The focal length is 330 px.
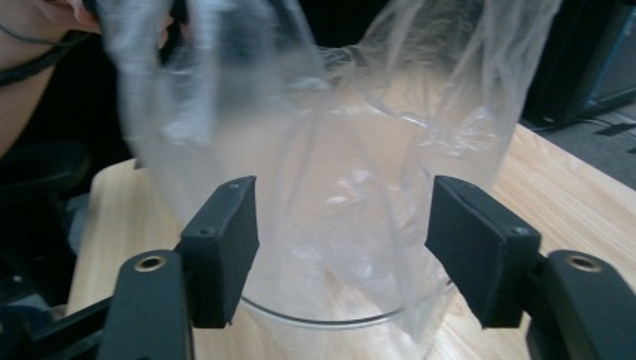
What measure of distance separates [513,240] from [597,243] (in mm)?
334

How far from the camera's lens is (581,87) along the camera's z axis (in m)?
1.205

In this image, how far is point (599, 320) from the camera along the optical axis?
0.168 ft

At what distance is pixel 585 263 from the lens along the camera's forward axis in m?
0.065

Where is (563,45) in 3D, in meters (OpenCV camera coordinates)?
(0.876, -0.477, 1.152)

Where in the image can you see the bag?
(330, 150)

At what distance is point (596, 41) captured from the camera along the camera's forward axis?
1.082 m

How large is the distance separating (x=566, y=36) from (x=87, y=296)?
59.13 inches

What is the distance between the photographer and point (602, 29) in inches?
41.66

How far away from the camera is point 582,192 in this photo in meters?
0.355

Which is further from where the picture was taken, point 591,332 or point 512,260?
point 512,260

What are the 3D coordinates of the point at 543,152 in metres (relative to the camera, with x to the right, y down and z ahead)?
(0.286, -0.035, 0.409)

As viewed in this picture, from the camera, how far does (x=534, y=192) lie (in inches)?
14.32

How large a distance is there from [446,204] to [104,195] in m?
0.502

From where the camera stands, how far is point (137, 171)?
0.493 m

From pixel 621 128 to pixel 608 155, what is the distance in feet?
0.690

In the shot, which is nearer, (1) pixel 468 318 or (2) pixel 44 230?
(1) pixel 468 318

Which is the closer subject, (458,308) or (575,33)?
(458,308)
